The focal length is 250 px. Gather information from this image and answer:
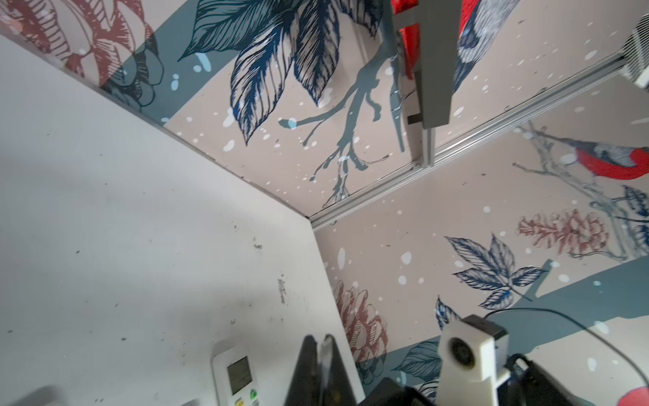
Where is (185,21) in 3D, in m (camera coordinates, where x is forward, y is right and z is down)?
(0.307, -0.175, -0.213)

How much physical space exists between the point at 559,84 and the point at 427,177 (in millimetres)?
409

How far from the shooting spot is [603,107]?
673 mm

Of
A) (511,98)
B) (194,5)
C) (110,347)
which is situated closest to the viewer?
(110,347)

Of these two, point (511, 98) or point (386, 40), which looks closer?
point (386, 40)

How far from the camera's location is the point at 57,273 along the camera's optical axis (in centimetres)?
18.8

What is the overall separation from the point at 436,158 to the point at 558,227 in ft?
1.09

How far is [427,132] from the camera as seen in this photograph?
24.11 inches

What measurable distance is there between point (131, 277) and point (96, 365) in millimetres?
72

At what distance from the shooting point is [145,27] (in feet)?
0.97

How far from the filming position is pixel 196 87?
377 mm

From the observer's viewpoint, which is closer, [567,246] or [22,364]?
[22,364]

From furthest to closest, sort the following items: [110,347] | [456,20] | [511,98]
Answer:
[511,98] > [456,20] > [110,347]

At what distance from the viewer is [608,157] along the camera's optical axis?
2.087ft

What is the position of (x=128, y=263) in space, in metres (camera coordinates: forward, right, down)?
(0.239, -0.193, 0.056)

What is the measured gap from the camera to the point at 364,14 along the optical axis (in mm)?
386

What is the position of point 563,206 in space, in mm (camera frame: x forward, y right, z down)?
(640, 595, 9)

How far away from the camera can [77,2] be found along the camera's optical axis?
0.26m

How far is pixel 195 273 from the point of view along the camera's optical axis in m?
0.31

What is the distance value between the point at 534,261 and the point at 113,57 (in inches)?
35.46

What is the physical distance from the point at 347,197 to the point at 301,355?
0.78m

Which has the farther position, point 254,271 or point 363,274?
point 363,274

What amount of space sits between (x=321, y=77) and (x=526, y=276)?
25.74 inches
